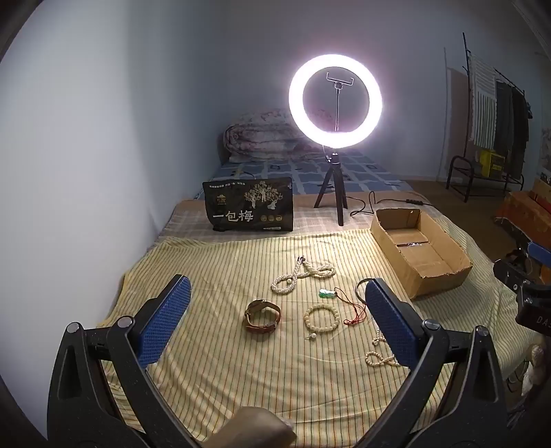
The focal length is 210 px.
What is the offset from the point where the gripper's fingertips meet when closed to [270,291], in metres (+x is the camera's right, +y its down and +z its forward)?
(-0.011, 0.107, 0.260)

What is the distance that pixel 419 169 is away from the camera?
184.7 centimetres

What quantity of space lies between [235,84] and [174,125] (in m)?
1.088

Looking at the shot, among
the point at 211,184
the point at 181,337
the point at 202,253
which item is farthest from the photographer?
the point at 211,184

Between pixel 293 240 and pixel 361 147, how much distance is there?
1.603m

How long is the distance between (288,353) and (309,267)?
0.196 m

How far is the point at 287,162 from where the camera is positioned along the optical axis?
126.7cm

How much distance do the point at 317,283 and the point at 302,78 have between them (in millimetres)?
468

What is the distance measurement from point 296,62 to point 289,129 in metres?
0.714

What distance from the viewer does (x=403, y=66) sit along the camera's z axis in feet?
4.366

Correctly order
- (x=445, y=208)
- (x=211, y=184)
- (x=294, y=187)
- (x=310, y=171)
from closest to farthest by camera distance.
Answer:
(x=211, y=184) → (x=294, y=187) → (x=310, y=171) → (x=445, y=208)

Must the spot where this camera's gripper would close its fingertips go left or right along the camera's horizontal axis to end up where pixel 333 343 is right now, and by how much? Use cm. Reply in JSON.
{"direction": "right", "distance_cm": 9.1}

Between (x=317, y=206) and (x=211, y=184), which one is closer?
(x=211, y=184)

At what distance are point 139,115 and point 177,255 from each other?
0.403m

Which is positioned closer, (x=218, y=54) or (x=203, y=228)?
(x=203, y=228)

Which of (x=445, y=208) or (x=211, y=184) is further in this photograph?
(x=445, y=208)

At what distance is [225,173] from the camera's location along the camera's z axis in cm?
116.0

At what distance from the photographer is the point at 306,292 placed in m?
0.384

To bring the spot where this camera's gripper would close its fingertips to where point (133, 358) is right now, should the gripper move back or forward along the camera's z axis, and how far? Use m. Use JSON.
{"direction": "back", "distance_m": 0.086}

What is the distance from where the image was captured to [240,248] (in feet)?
1.663

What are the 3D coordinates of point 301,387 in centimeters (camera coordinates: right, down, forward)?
(3.6, 23.5, 22.4)

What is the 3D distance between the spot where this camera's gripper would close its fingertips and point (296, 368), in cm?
22.2

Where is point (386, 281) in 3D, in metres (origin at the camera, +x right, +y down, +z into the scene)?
(0.228, 0.131, 0.381)

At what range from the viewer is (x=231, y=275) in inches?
16.85

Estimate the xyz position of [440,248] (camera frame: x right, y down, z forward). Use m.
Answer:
(0.417, 0.080, 0.414)

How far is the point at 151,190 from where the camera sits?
0.550 m

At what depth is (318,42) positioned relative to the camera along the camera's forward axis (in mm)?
1278
